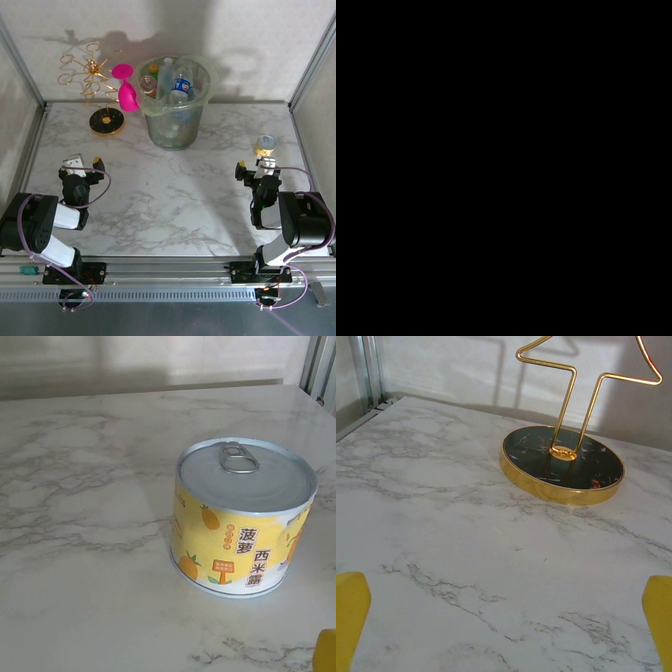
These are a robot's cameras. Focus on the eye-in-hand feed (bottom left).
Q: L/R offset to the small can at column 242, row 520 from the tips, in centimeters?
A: 5.3 cm right, approximately.
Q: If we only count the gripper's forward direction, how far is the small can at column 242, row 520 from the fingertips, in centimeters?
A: About 9.0 cm, forward only.
